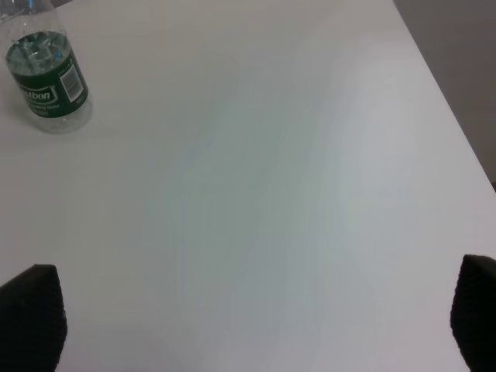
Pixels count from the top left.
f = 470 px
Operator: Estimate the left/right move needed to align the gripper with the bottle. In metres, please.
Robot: left 0.179
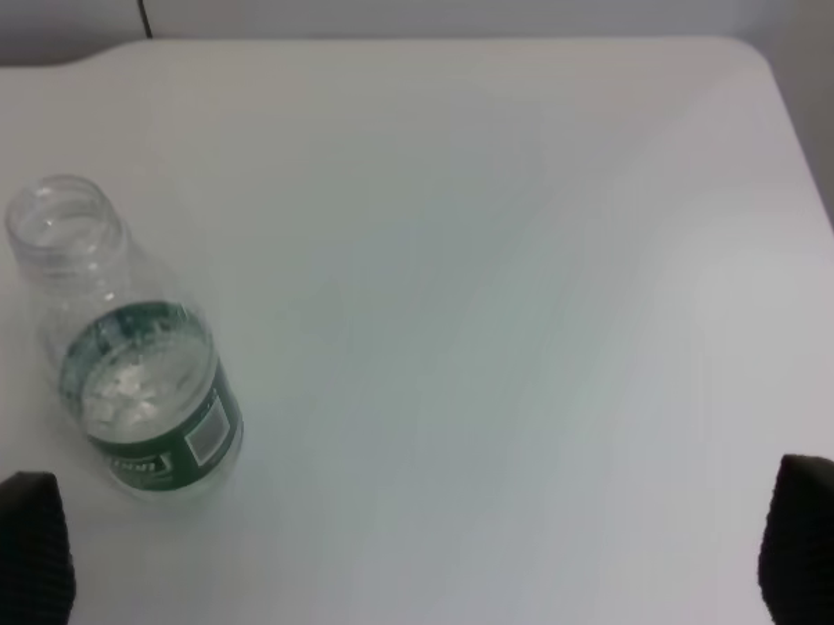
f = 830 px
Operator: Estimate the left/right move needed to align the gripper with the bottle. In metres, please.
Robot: left 0.091
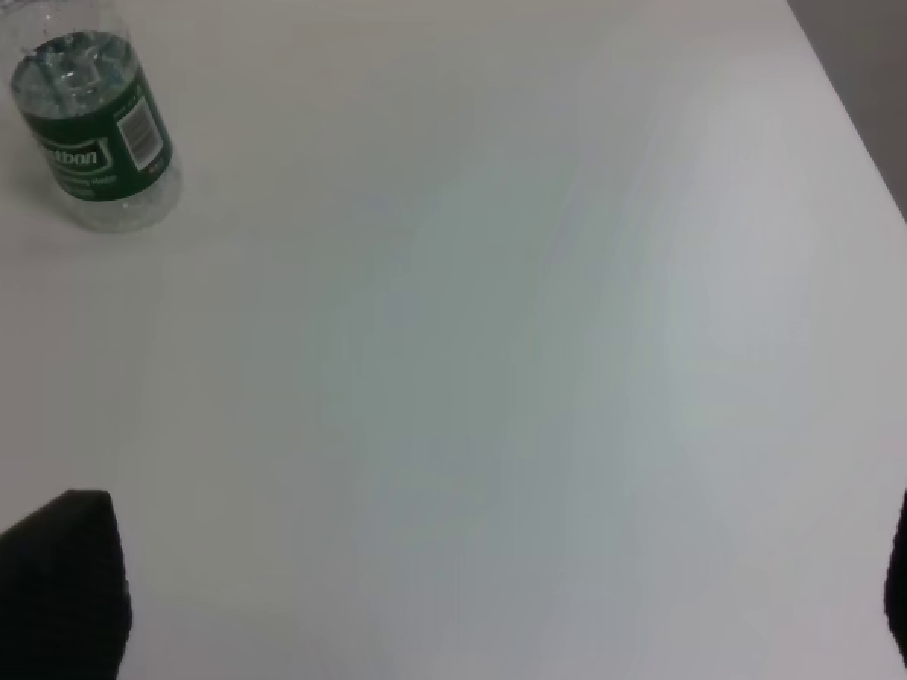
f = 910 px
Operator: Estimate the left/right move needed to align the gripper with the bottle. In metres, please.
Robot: left 0.179
